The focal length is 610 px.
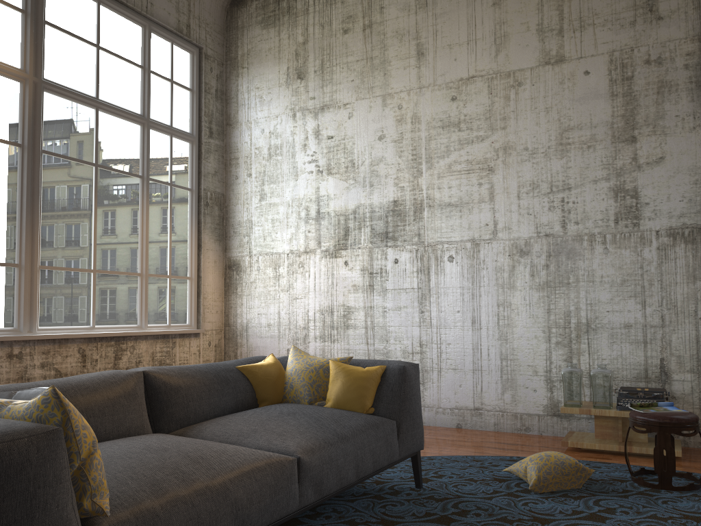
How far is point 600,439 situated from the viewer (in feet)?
16.6

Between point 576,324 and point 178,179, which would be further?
point 178,179

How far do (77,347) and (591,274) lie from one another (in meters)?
4.76

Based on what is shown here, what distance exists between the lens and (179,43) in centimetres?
699

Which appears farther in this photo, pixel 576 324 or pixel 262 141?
pixel 262 141

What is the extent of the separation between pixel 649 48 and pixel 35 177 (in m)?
5.54

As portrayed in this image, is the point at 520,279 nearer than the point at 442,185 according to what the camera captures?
Yes

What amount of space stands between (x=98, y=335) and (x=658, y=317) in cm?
507

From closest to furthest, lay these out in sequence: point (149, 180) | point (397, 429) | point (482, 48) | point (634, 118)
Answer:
1. point (397, 429)
2. point (634, 118)
3. point (482, 48)
4. point (149, 180)

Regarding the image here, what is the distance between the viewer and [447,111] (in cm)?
624

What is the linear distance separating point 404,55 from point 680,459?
4651mm

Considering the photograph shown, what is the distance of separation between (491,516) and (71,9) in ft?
18.7

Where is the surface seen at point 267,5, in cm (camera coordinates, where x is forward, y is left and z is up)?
(737, 101, 337)

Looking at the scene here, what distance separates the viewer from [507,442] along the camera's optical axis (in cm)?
534

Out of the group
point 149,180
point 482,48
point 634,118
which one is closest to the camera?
point 634,118

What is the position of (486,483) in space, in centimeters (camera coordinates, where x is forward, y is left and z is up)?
(403, -90, -134)

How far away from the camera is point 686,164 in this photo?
17.1 ft

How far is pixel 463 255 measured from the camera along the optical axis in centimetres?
610

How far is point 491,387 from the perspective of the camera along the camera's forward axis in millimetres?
5901

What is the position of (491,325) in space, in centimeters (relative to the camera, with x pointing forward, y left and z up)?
(593, -138, -42)

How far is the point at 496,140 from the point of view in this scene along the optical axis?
5.99 m

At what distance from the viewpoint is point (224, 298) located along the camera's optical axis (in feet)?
24.5

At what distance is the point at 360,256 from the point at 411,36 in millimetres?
2402
